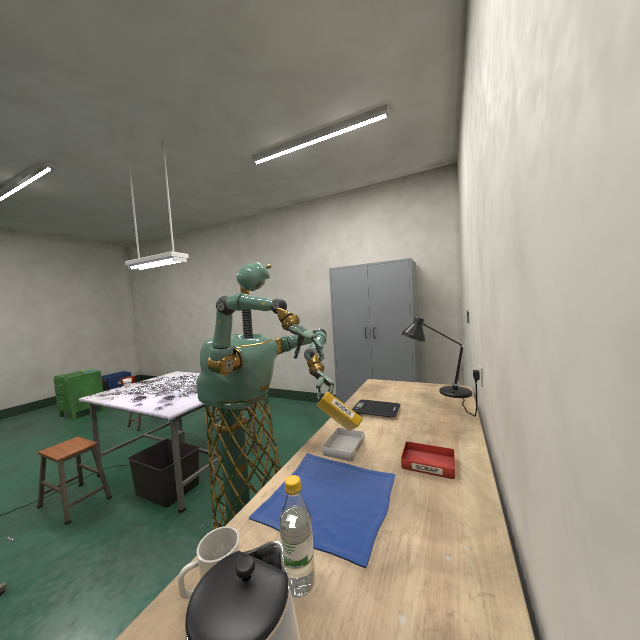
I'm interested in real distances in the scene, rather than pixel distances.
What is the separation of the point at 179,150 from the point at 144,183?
85.6 cm

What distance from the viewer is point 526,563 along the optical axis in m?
0.520

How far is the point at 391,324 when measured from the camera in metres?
2.785

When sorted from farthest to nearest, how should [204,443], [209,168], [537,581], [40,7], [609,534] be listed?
[204,443] > [209,168] > [40,7] > [537,581] > [609,534]

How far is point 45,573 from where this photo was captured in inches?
58.05

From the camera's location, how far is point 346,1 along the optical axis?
124.0cm

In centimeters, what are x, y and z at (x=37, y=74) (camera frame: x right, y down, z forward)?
(-161.0, -139.9, 151.2)

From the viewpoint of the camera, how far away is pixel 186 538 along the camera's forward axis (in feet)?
5.400

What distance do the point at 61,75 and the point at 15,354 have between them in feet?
14.583

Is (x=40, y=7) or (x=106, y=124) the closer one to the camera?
(x=40, y=7)

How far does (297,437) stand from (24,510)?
2142 millimetres

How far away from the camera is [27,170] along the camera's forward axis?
2466 millimetres

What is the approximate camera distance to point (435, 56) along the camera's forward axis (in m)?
1.553

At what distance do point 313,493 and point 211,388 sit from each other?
2.022ft

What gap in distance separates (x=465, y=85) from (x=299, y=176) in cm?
173.7

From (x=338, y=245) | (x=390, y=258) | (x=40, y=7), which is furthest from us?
(x=338, y=245)

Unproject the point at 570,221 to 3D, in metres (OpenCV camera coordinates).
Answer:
(0.274, -0.108, 0.290)

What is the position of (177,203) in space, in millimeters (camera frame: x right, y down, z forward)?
(-1837, -1502, 3421)

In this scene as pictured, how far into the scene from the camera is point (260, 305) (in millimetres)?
914

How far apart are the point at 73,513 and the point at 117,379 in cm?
353.6

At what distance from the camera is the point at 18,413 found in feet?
13.214

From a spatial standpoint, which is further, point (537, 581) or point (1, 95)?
point (1, 95)

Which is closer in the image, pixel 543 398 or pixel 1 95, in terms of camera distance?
pixel 543 398
